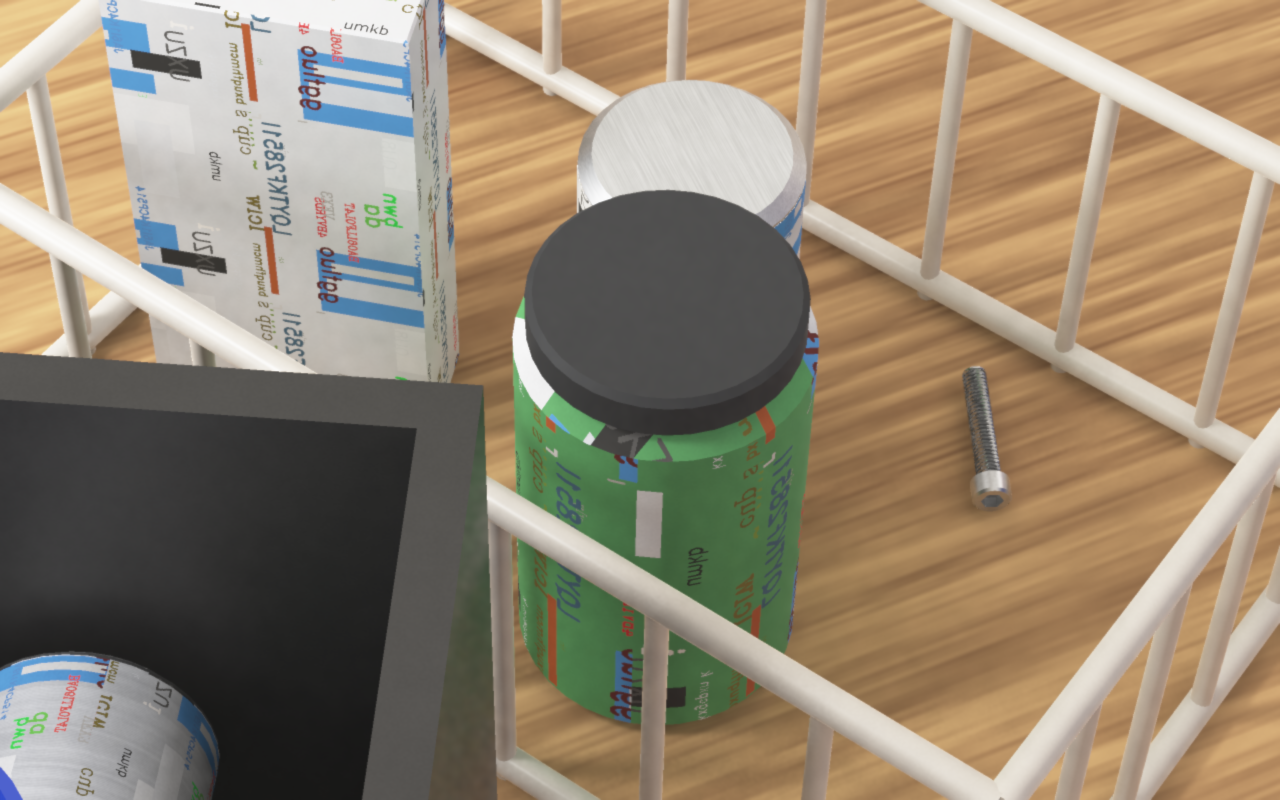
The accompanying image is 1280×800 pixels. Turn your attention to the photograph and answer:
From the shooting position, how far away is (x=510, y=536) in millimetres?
850

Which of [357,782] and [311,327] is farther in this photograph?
[311,327]

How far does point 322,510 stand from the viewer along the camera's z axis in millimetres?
772

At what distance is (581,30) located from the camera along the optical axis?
1.130 m

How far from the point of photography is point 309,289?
0.968m

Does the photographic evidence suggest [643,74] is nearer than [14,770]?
No

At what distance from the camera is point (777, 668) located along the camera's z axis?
0.805 m

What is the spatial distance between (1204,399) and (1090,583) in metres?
0.069

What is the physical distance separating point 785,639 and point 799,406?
0.390 ft

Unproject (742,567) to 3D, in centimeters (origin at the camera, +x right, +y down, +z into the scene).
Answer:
(2.8, 4.6, 89.6)

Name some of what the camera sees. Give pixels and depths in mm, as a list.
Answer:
- jar (663, 436): 846 mm

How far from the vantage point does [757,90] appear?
1114 mm

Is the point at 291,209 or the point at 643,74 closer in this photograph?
the point at 291,209

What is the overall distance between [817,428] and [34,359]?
33.4 cm

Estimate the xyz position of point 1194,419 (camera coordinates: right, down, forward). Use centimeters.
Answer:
(17.3, 0.6, 101.4)

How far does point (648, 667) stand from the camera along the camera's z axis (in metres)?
0.842

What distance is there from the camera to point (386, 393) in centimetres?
75.0

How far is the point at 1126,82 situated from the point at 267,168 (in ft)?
0.813
